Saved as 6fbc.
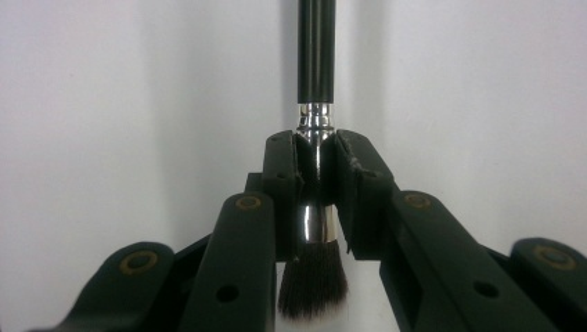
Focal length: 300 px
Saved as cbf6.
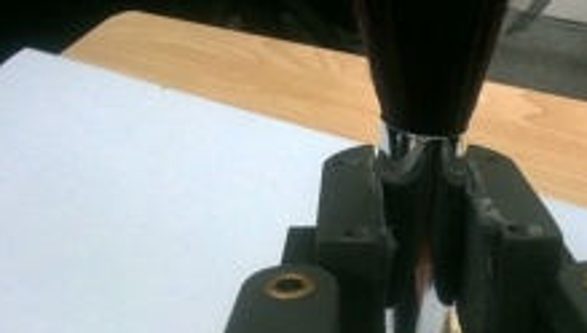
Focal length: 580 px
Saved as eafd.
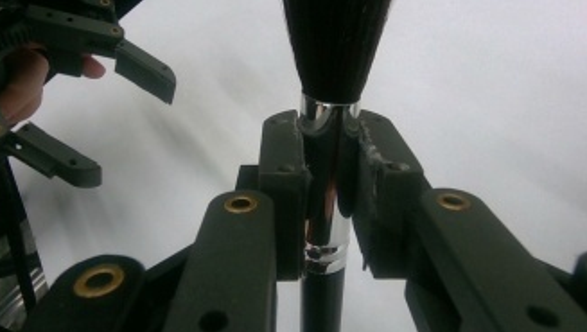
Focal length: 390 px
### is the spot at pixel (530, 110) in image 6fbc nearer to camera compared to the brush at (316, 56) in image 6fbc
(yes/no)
no

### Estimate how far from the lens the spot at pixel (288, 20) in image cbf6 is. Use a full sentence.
The range from the camera to the spot at pixel (288, 20) in image cbf6 is 163.1 centimetres.

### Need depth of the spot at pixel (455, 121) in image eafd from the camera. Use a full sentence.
Seen from the camera, the spot at pixel (455, 121) in image eafd lies at a depth of 22.1 centimetres.

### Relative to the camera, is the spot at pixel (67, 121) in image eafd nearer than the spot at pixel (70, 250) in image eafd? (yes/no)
no

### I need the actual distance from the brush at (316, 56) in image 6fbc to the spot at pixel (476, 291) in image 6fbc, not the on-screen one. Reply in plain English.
Straight-line distance, the brush at (316, 56) in image 6fbc to the spot at pixel (476, 291) in image 6fbc: 6.9 centimetres.

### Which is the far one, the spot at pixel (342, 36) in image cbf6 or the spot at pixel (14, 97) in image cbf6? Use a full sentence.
When the spot at pixel (342, 36) in image cbf6 and the spot at pixel (14, 97) in image cbf6 are compared by camera distance, the farther is the spot at pixel (342, 36) in image cbf6.

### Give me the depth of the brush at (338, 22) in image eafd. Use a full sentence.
The range from the camera to the brush at (338, 22) in image eafd is 7.3 centimetres.

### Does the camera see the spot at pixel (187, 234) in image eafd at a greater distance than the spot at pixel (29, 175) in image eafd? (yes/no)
no

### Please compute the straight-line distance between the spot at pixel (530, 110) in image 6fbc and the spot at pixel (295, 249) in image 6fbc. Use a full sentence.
The distance separating the spot at pixel (530, 110) in image 6fbc and the spot at pixel (295, 249) in image 6fbc is roughly 12.3 centimetres.

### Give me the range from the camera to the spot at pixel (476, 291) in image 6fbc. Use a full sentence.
The spot at pixel (476, 291) in image 6fbc is at a depth of 4.8 centimetres.

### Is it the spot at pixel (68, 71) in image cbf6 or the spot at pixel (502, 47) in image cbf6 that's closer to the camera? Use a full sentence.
Between the spot at pixel (68, 71) in image cbf6 and the spot at pixel (502, 47) in image cbf6, the lens is nearest to the spot at pixel (68, 71) in image cbf6.

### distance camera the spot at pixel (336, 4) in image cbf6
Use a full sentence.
The estimated depth of the spot at pixel (336, 4) in image cbf6 from the camera is 160.4 centimetres.

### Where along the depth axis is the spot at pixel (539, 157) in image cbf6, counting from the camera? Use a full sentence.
The spot at pixel (539, 157) in image cbf6 lies at roughly 33.3 centimetres from the camera.

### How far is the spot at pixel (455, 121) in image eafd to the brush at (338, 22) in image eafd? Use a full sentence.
The distance separating the spot at pixel (455, 121) in image eafd and the brush at (338, 22) in image eafd is roughly 17.0 centimetres.

